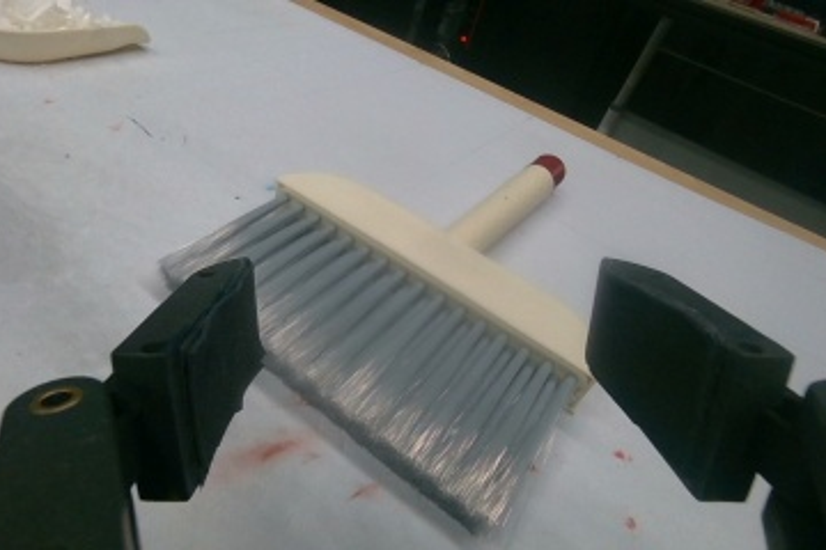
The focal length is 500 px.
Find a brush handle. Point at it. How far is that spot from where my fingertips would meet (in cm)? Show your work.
Where the fingertips would meet: pixel (424, 303), depth ≈ 11.2 cm
Brush handle: pixel (494, 216), depth ≈ 25.5 cm
Ahead = object depth - fingertip depth = 25.5 - 11.2 = 14.3 cm
Right of the fingertips ≈ 4.7 cm
Down from the fingertips ≈ -3.6 cm
Straight-line distance = sqrt(ahead^2 + right^2 + down^2) = sqrt(14.3^2 + 4.7^2 + (-3.6)^2) = 15.5 cm
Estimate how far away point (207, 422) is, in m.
0.07
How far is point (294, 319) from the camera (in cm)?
18.3
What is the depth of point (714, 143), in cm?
144.4
